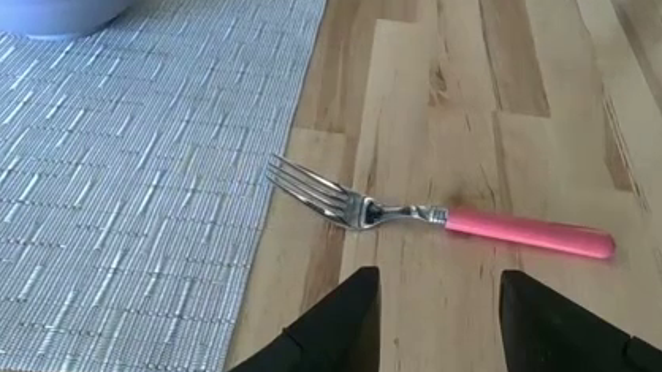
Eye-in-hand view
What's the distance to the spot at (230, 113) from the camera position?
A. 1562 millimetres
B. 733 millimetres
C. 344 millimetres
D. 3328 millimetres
C
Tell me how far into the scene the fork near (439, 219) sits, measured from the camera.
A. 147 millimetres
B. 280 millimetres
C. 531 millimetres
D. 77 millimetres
B
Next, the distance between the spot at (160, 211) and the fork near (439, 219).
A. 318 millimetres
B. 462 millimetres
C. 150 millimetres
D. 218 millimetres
C
